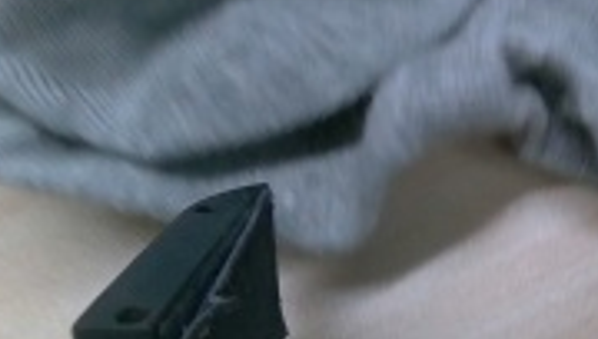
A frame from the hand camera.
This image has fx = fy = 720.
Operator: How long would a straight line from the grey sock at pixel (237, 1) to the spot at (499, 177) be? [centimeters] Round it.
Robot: 5 centimetres.
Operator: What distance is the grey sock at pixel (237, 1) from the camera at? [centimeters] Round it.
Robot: 11 centimetres.
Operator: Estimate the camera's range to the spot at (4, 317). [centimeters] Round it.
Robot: 13 centimetres.
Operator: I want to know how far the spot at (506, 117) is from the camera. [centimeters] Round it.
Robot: 11 centimetres.
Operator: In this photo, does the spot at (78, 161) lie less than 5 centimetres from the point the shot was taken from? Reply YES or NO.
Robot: NO.
